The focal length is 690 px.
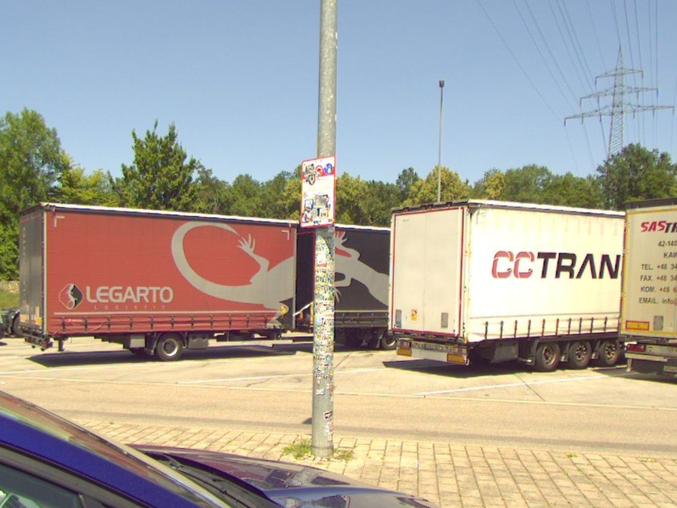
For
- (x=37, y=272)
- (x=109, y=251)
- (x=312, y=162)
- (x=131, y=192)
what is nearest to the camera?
(x=312, y=162)

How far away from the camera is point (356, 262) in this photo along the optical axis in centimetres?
2290

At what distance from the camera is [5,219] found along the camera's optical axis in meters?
39.0

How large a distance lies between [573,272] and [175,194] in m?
30.4

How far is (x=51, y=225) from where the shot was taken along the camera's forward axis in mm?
16553

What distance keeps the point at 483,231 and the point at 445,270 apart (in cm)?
121

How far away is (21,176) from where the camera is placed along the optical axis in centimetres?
3942

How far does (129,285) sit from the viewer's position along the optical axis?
17791mm

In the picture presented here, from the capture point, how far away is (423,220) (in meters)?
17.4

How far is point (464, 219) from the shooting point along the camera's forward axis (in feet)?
54.3

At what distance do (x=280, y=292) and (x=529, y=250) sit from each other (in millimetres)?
7180

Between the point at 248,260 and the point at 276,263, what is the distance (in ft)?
3.31

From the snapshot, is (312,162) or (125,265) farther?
(125,265)

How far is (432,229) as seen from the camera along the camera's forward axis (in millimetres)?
17198

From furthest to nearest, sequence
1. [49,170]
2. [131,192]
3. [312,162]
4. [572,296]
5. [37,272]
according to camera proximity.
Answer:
[131,192] > [49,170] > [572,296] > [37,272] > [312,162]

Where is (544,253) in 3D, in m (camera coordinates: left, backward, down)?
(-5.05, -18.26, 0.03)

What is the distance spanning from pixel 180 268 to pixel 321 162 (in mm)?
13051

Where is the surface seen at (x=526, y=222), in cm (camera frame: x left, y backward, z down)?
(-447, -1784, -69)

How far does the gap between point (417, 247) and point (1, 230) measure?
30532mm

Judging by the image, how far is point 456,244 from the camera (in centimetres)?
1624

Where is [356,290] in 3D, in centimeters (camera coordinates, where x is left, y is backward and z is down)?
(-52, -2291, 119)

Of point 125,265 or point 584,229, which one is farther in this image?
point 584,229

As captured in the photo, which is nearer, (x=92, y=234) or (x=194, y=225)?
(x=92, y=234)
